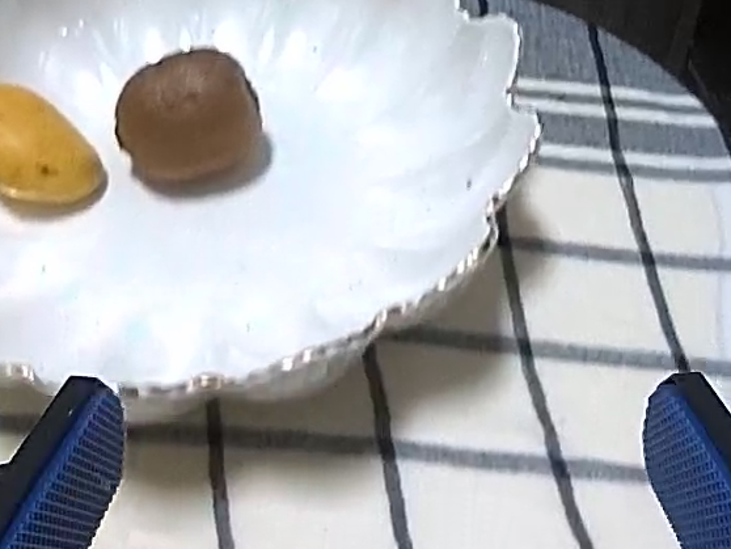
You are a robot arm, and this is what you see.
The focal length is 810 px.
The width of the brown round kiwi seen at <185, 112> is 6.4 centimeters.
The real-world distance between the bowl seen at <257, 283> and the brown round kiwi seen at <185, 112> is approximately 7.8 centimeters.
